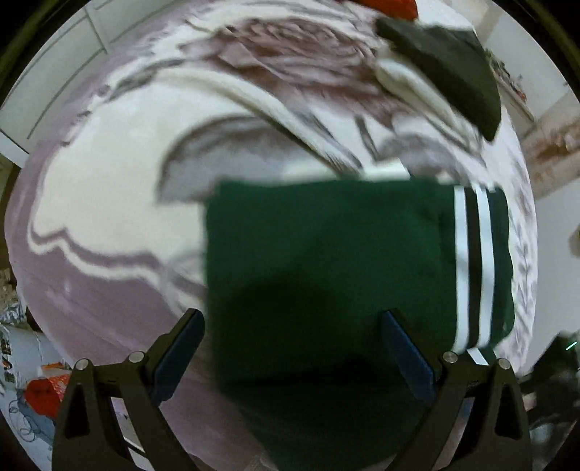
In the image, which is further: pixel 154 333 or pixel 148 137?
pixel 148 137

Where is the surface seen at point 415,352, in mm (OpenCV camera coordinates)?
(51, 43, 73)

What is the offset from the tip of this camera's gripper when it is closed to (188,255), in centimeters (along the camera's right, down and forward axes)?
(-10.6, -2.6, 8.5)

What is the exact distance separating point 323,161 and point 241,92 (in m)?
0.152

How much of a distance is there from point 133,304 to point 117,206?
0.410 feet

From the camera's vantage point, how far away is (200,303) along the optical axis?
209mm

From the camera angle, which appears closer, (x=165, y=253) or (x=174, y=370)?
(x=174, y=370)

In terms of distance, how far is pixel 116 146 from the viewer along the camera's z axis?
23.4cm

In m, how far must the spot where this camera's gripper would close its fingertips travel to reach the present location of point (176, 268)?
0.145

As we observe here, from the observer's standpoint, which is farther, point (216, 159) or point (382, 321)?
point (216, 159)

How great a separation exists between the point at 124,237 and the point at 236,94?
0.782 ft

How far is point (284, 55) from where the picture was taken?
0.297 metres

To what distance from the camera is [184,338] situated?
0.089 meters

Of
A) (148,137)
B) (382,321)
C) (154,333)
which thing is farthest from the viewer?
(148,137)

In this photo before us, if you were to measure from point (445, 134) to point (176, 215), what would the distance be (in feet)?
1.454

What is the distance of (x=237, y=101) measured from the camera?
256 millimetres

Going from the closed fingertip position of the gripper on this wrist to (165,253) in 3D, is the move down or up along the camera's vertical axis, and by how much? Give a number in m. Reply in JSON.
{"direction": "up", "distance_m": 0.027}

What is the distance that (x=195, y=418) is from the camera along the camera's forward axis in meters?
0.181

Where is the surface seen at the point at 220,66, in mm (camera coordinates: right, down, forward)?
(-119, -304, 272)

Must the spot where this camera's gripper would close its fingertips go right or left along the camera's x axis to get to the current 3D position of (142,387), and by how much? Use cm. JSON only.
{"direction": "left", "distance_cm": 4.7}

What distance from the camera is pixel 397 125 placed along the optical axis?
0.286 metres

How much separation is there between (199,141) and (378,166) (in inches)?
8.90

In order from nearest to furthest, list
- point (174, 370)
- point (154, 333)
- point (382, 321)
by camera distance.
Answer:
point (174, 370), point (382, 321), point (154, 333)

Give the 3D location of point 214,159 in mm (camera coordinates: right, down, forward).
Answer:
(-90, -103, 239)

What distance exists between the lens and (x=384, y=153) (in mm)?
265

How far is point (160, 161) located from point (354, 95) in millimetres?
310

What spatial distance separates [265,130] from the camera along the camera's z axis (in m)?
0.254
